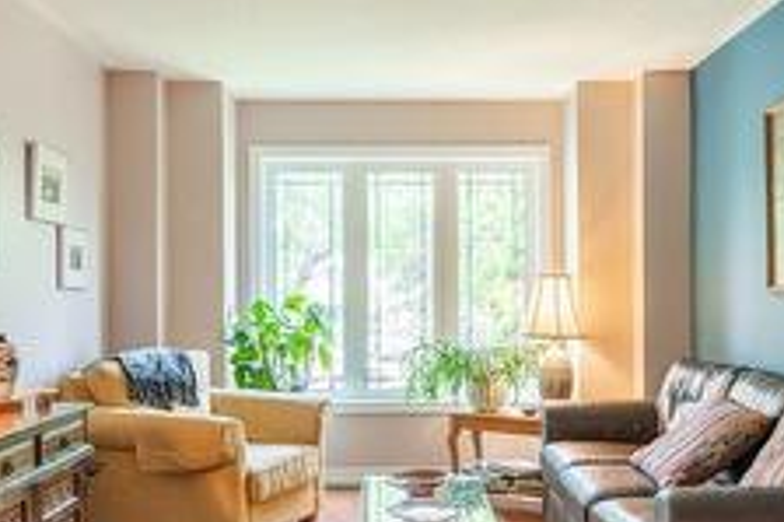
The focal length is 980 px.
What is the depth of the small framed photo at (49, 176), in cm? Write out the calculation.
Edge pixels: (46, 144), (48, 224)
Physical size ≈ 37.1 cm
Size in pixels = √((48 − 46)² + (224 − 144)²) = 80 px
Distance = focal length × physical size ÷ size in pixels = 980 × 37.1 ÷ 80 = 454.5 cm
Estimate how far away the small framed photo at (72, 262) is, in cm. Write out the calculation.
Edge pixels: (73, 225), (74, 291)
Physical size ≈ 33.6 cm
Size in pixels = √((74 − 73)² + (291 − 225)²) = 66 px
Distance = focal length × physical size ÷ size in pixels = 980 × 33.6 ÷ 66 = 498.9 cm
